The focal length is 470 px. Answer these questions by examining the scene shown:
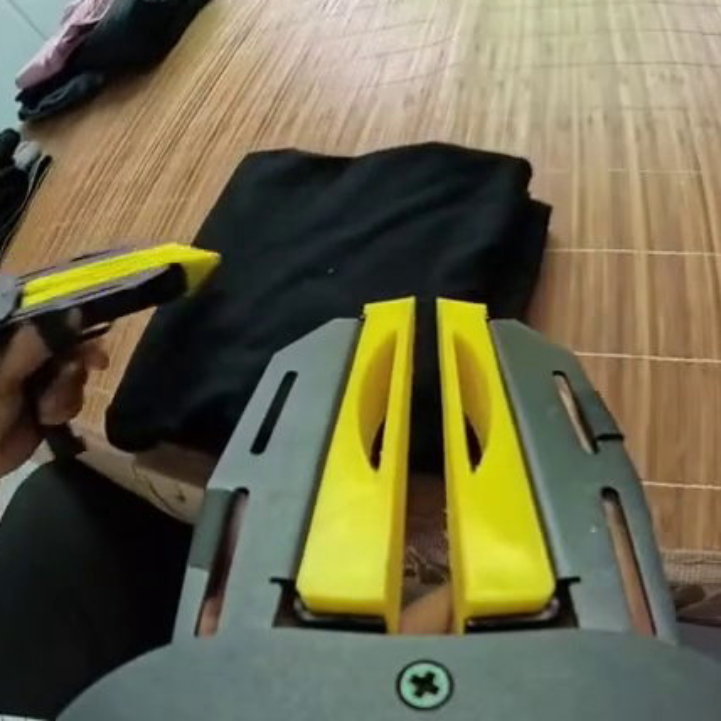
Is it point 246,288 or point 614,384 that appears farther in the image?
point 246,288

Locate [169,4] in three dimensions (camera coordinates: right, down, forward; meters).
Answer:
(-0.457, -0.775, 0.833)

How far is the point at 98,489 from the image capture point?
587 mm

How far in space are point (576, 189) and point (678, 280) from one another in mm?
129

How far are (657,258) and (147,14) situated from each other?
1.118 metres

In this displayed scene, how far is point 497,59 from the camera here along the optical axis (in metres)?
0.493

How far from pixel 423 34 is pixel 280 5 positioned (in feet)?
1.412

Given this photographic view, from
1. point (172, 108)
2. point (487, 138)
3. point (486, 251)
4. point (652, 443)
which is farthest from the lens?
point (172, 108)

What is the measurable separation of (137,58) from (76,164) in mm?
300

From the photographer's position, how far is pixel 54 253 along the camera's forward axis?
2.484ft

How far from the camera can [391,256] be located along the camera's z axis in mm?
396

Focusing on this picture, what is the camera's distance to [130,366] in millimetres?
485

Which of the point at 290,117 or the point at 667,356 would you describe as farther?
the point at 290,117

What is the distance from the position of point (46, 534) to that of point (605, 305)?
682 mm

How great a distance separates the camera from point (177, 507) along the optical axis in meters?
0.511

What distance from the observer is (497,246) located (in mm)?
353

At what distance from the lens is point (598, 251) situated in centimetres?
35.0

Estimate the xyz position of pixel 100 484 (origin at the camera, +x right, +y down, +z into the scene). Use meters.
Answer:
(-0.359, 0.170, 0.591)

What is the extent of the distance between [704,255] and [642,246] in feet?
0.176

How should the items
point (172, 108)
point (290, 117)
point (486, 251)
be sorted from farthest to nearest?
point (172, 108)
point (290, 117)
point (486, 251)

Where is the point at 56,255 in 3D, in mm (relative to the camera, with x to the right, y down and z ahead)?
(-554, -178, 751)

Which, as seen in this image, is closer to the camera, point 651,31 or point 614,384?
point 614,384

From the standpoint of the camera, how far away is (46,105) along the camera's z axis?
3.541 feet
